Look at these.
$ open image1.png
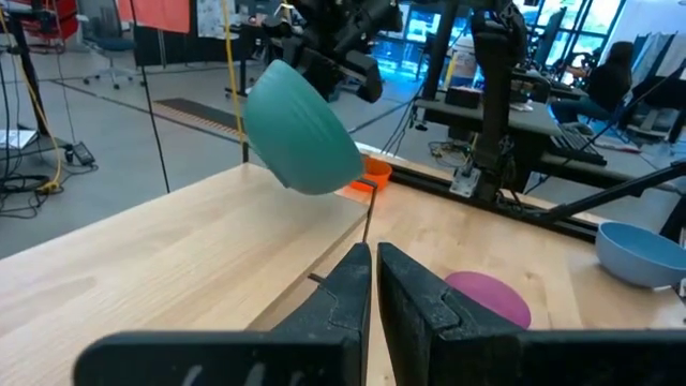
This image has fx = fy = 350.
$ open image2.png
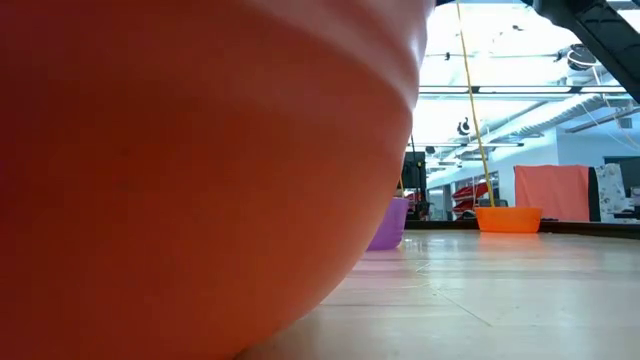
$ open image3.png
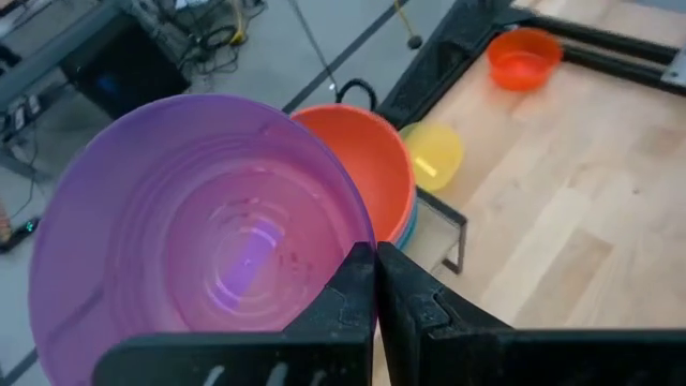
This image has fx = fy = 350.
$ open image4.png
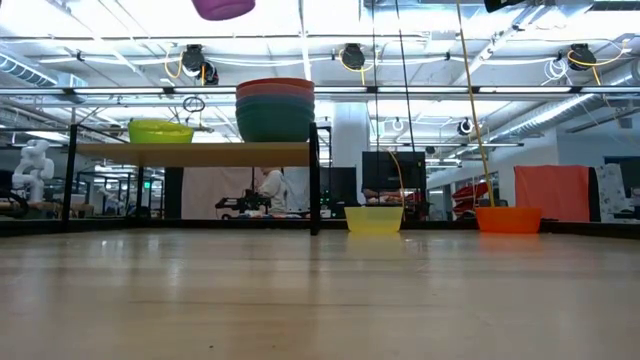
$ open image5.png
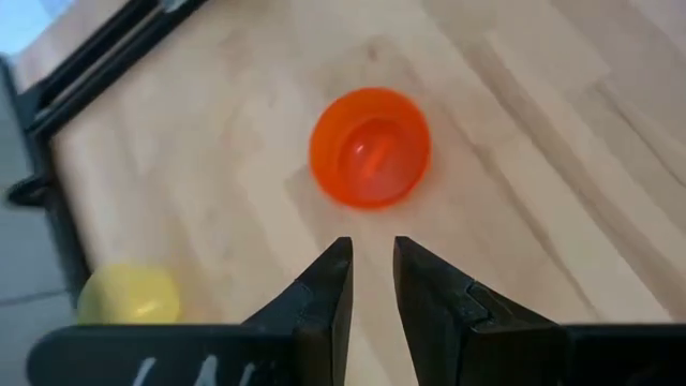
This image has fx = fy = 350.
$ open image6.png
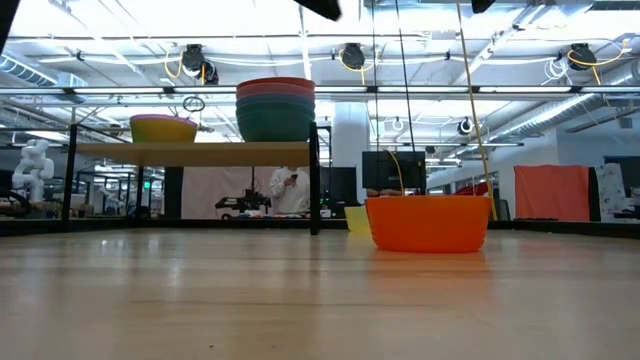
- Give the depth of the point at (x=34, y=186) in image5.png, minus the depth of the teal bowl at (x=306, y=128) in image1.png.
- 19 cm
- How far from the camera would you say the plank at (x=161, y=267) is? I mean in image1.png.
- 29 cm
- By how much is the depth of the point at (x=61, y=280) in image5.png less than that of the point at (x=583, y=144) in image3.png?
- 7 cm
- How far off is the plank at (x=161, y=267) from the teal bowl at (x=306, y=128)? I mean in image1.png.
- 17 cm
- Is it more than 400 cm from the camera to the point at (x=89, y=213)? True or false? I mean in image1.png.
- False
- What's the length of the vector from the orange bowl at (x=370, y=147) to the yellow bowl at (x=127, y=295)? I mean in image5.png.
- 35 cm
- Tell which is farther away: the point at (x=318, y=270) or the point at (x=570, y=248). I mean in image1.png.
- The point at (x=570, y=248)
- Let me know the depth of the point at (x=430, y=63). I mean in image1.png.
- 116 cm
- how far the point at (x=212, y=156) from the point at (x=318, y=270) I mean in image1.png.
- 272 cm
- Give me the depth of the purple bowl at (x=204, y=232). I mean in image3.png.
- 15 cm
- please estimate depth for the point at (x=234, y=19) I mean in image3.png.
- 259 cm
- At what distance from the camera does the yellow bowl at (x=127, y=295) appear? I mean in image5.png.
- 42 cm
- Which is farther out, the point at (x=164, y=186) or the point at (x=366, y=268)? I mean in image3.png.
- The point at (x=164, y=186)
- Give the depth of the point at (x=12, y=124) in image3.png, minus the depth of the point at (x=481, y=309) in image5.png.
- 212 cm
